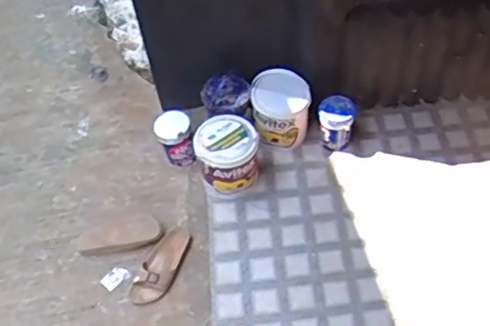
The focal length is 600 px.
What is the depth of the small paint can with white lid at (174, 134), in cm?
193.2
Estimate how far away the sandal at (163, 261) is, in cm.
175.0
